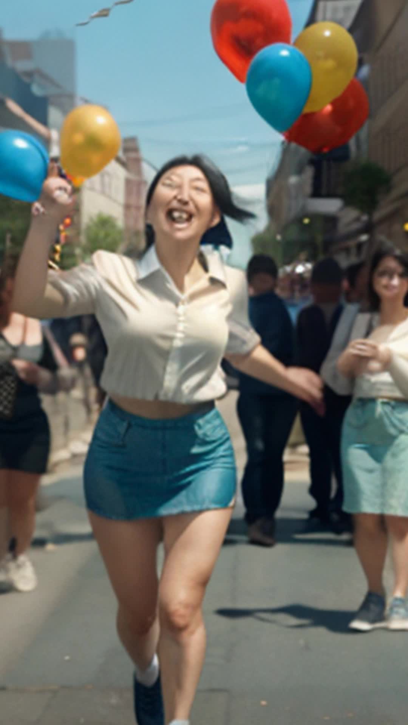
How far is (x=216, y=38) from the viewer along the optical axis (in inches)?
168

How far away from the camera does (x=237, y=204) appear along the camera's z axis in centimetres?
370

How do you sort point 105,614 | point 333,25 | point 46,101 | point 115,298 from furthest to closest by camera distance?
point 46,101
point 105,614
point 333,25
point 115,298

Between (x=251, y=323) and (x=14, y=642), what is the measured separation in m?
2.81

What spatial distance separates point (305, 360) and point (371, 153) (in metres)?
1.28

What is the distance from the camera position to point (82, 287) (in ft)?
11.1

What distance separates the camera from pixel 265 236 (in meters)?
5.52

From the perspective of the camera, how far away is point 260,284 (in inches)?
285

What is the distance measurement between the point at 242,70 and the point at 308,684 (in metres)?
2.17

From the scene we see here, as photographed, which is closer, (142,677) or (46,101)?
(142,677)

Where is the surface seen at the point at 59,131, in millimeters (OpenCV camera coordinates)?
(-479, -768, 4125)

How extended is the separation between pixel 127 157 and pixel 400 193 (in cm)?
253

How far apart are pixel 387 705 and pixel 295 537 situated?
3268 millimetres

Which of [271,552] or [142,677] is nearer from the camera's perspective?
[142,677]

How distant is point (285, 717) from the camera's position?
3.99 metres

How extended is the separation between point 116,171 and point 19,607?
2.02 meters

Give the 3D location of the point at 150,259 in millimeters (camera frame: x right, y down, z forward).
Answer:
(-152, -292, 3508)

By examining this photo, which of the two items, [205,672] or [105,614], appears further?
[105,614]

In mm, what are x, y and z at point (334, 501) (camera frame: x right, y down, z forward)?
(812, 869, 7742)

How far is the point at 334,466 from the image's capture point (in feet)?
24.9

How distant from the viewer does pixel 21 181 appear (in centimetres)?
345

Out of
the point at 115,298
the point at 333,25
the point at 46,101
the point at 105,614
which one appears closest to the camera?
the point at 115,298

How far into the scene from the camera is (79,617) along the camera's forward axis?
5.42 m
